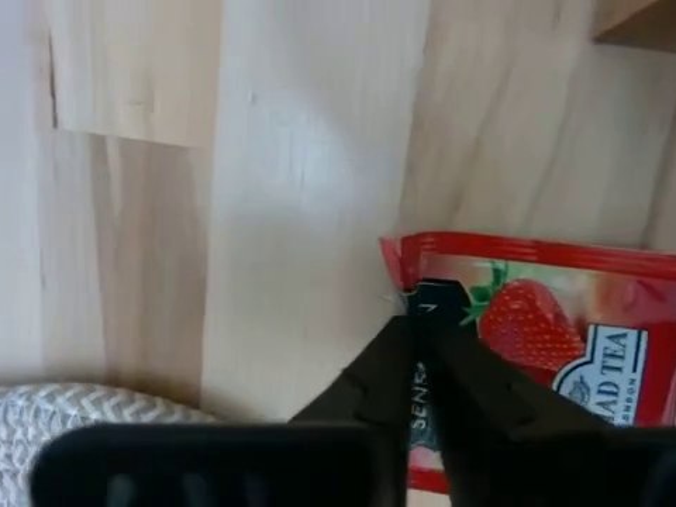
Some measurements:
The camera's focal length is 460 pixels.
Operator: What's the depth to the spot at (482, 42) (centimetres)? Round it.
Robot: roughly 9 centimeters
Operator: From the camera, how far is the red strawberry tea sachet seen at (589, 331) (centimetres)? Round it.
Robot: roughly 9 centimeters
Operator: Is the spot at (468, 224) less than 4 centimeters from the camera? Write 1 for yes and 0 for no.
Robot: 0
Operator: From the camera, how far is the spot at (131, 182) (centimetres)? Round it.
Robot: roughly 10 centimeters
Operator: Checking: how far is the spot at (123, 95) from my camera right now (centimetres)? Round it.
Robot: roughly 10 centimeters
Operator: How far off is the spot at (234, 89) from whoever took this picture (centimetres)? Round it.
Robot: roughly 10 centimeters
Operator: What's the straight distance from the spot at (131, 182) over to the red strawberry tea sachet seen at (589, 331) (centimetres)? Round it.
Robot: roughly 10 centimeters
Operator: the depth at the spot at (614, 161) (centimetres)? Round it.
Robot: roughly 9 centimeters
